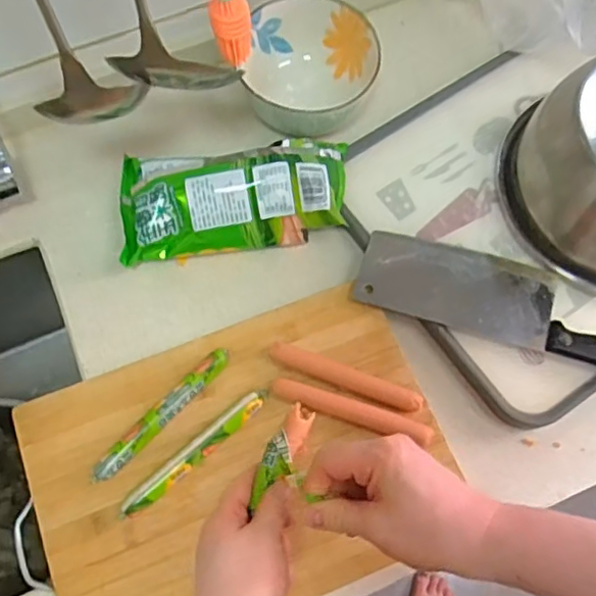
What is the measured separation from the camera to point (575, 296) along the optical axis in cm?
60.4

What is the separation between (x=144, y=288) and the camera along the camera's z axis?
63.5 centimetres

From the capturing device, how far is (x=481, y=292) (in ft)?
1.96

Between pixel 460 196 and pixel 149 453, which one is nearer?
pixel 149 453

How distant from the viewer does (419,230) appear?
644 millimetres

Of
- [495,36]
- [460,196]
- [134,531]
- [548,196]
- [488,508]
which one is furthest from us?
[495,36]

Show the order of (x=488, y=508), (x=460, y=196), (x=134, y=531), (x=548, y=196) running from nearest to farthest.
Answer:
(x=488, y=508) < (x=134, y=531) < (x=548, y=196) < (x=460, y=196)

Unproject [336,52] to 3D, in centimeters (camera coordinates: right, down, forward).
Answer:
(4.3, -27.3, 69.9)

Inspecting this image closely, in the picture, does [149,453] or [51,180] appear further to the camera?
[51,180]

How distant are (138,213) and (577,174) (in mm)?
413

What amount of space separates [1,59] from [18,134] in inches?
4.32

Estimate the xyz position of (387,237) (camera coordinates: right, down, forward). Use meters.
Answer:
(0.090, -0.061, 0.626)

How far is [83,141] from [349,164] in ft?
0.98

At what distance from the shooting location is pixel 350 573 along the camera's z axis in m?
0.53

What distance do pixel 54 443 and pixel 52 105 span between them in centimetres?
29.4

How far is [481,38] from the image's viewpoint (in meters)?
0.73

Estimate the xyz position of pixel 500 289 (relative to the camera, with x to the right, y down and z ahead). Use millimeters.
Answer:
(194, -8, 595)

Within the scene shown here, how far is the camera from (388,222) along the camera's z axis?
0.64 m

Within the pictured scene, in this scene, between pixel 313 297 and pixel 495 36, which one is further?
pixel 495 36

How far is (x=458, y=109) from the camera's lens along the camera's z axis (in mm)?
692

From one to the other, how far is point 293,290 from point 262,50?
0.27m

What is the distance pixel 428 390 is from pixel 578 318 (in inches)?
6.27

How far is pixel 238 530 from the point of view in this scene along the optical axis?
0.39 metres
